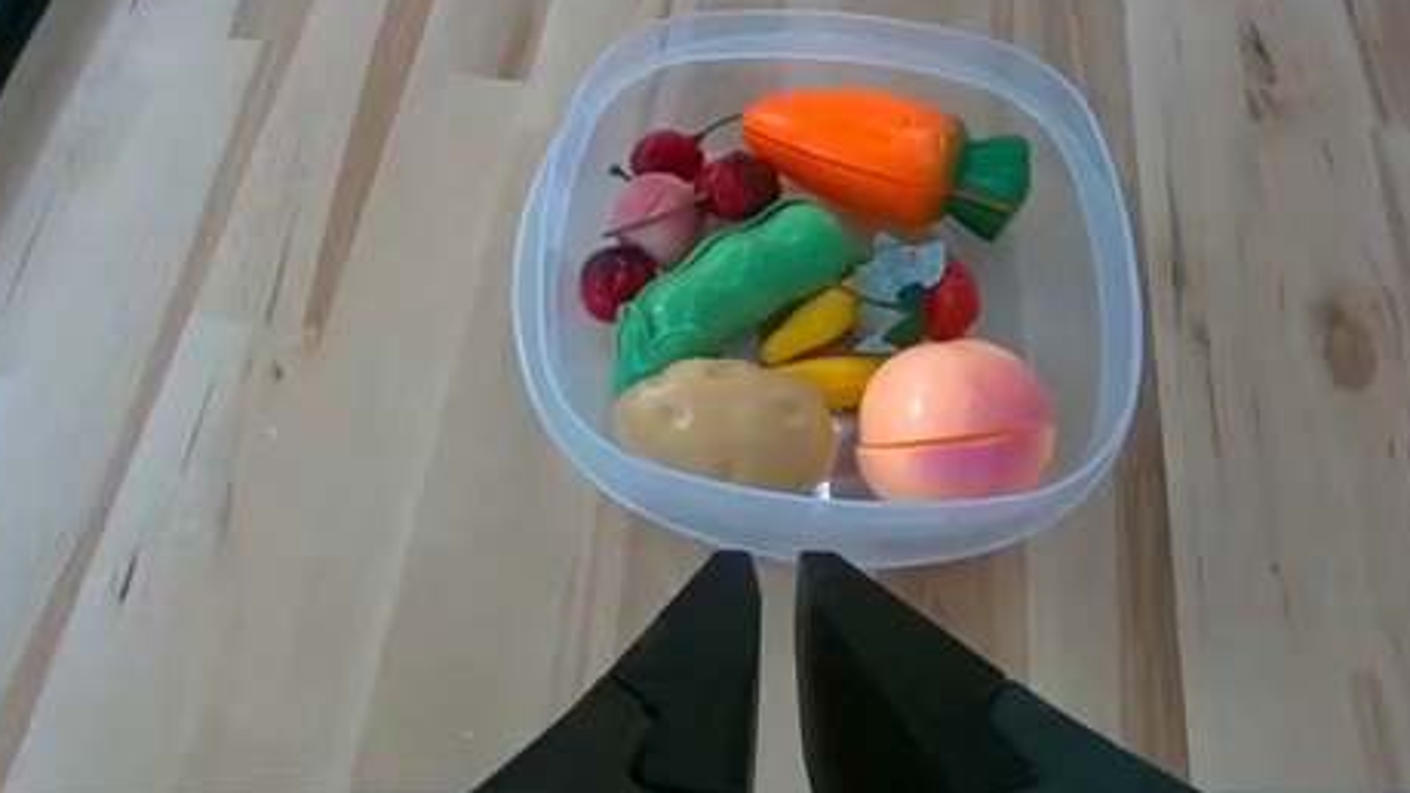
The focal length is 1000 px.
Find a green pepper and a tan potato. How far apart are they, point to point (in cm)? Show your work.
Green pepper: pixel (787, 253), depth ~ 29.6 cm
Tan potato: pixel (717, 419), depth ~ 27.1 cm
Gap in the image plane ~ 5.4 cm
Depth gap = 29.6 - 27.1 = 2.5 cm
Straight-line distance = sqrt(gap in the image plane**2 + depth gap**2) = sqrt(5.4**2 + 2.5**2) = 6.0 cm
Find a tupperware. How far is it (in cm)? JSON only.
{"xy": [705, 63], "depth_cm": 37.5}
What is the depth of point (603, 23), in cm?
38.0
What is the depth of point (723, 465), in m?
0.276
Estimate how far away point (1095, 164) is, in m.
0.360
